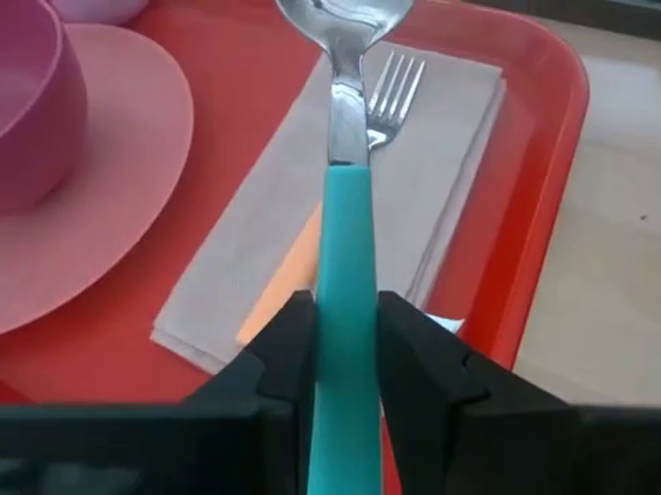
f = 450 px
The surface at (259, 195) or the surface at (404, 458): which one is farther away from the camera? the surface at (259, 195)
How far apart are the surface at (203, 178) and the napkin at (278, 260) in real space, point to point? 8.5 cm
Tell me the distance from the viewpoint to the napkin at (278, 260). 24.1 cm
Find the depth of the surface at (203, 178). 28.2 cm
Could you check which is nearer to the camera, the surface at (467, 228) or the surface at (340, 391)? the surface at (340, 391)
What margin of depth does the surface at (200, 83) have over the surface at (354, 173)? 21.2 cm
